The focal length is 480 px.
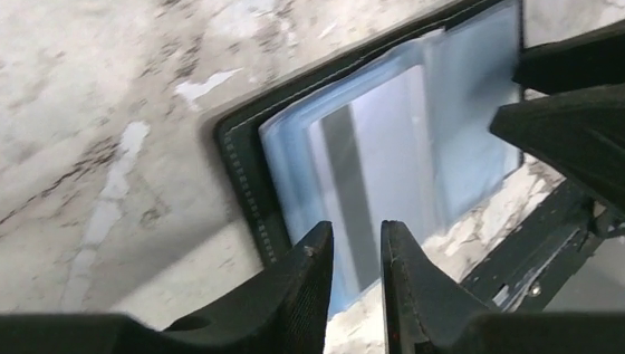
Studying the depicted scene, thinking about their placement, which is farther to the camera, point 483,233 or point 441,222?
point 483,233

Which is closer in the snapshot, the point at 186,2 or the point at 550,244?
the point at 186,2

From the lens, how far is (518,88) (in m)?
0.224

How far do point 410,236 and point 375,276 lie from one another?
0.289 feet

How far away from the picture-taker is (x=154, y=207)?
145 millimetres

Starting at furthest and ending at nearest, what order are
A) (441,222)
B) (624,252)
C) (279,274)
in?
(624,252), (441,222), (279,274)

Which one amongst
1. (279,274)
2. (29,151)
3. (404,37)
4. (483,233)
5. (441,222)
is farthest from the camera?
(483,233)

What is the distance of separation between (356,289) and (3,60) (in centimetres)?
14.4

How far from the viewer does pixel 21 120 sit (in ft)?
0.388

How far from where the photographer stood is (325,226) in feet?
0.456

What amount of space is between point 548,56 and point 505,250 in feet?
0.484

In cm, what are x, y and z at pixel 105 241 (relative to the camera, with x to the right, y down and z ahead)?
(-5.6, 1.8, 14.1)

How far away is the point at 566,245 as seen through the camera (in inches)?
14.35

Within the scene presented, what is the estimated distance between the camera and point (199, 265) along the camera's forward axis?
0.532ft

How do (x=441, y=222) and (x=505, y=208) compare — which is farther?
(x=505, y=208)

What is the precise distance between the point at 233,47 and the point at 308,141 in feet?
0.120

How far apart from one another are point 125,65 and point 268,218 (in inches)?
2.50

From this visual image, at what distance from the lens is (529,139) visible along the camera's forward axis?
7.12 inches

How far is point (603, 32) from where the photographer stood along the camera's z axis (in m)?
0.183

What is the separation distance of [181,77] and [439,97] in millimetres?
103

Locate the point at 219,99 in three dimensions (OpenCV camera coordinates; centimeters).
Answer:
(-2.6, -2.2, 14.5)

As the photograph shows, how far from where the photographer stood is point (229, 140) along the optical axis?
0.145 m

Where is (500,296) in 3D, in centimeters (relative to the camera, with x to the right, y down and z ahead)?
(13.1, 8.4, 32.4)
